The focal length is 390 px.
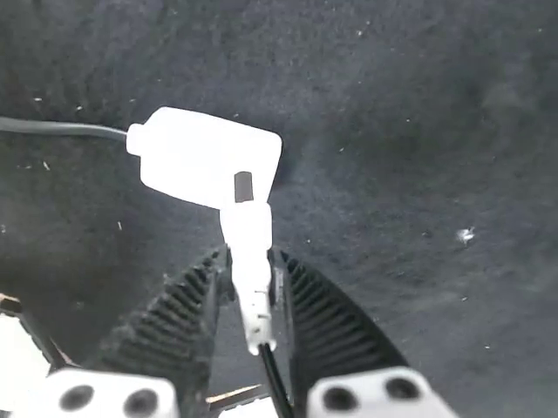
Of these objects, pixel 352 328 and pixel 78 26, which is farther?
pixel 78 26

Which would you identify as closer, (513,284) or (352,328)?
(352,328)

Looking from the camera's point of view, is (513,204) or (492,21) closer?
(492,21)

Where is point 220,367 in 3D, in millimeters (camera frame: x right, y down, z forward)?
(-35, 106, 257)

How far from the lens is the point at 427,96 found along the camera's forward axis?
0.463 ft

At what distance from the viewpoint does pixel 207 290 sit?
109mm

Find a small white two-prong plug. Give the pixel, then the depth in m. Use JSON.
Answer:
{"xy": [247, 249], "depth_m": 0.125}

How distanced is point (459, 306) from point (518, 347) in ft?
0.18

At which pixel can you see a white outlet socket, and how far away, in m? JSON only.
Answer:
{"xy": [205, 161], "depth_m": 0.141}

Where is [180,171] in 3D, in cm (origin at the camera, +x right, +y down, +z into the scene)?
(-3.4, -1.2, 14.5)

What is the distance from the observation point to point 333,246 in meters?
0.19

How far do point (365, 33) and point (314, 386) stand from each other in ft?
0.35

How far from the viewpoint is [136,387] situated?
2.95 inches

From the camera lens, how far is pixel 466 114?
144 mm

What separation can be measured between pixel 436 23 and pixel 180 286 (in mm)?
113

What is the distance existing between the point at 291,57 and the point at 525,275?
0.15 meters

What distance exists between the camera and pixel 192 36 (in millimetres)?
132

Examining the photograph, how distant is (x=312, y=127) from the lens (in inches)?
5.92

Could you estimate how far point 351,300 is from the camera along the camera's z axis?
0.339ft
